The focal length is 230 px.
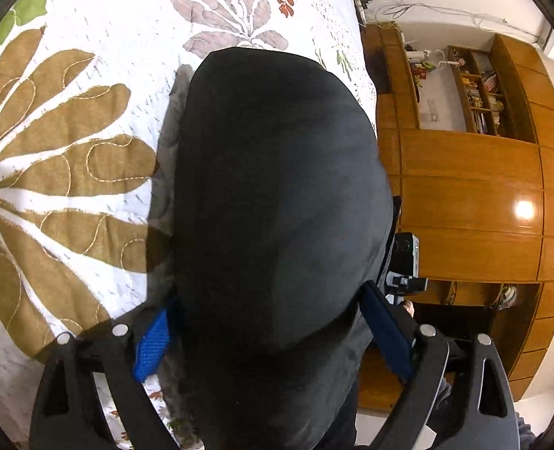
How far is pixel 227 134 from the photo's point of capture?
0.088 m

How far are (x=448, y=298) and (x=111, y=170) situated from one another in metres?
2.169

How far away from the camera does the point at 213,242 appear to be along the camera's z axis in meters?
0.089

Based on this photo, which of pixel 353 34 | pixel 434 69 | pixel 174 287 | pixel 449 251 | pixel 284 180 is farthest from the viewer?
pixel 434 69

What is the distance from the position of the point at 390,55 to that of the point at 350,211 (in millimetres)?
2205

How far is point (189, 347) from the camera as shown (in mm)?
101

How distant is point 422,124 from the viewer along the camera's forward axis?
1.809 m

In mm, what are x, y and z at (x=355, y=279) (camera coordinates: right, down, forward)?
(38, 26, 104)

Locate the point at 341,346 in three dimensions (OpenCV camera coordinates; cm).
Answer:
(3.2, 6.0, 9.9)

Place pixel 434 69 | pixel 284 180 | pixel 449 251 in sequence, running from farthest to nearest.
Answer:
pixel 434 69
pixel 449 251
pixel 284 180

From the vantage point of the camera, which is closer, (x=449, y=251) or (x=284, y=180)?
(x=284, y=180)

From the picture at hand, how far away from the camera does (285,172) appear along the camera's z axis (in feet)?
0.277

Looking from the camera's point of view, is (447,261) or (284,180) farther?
(447,261)

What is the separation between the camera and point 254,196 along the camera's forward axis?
8.5 cm

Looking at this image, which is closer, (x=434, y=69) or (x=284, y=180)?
(x=284, y=180)

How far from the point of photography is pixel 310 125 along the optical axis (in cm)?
8.5

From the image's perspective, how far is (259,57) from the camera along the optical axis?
89 mm

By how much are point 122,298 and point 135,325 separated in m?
0.017

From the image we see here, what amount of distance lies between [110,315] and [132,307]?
0.013 meters

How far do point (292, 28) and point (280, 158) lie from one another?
0.242 m

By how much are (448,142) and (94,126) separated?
6.359 feet

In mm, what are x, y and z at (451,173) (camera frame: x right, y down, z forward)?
(1308, -379, 1306)

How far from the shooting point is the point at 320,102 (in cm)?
8.7
